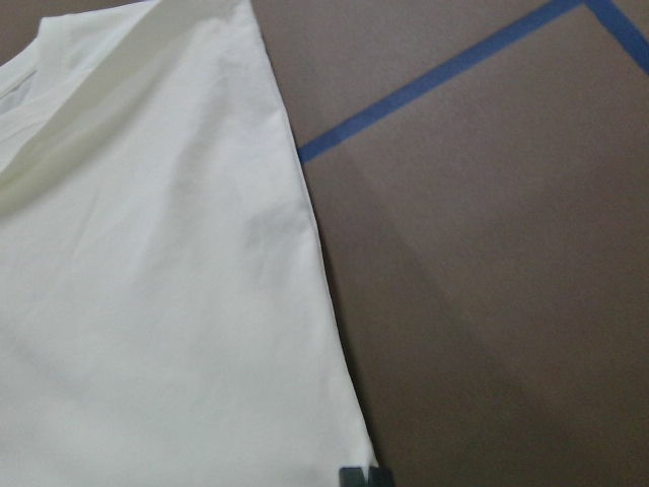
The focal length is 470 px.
[INFO] camera-to-spot at pixel (429, 256) distance (centimetres): 21.4
[INFO] the spot at pixel (307, 362)/the spot at pixel (2, 197) farther from lens: spot at pixel (2, 197)
[INFO] the spot at pixel (590, 221) distance from lens (centimetres): 19.8
[INFO] straight-line distance the spot at pixel (318, 181) to the spot at pixel (2, 197) (centimetres): 21.6
[INFO] the spot at pixel (319, 399) or the spot at pixel (318, 181) farther away: spot at pixel (318, 181)
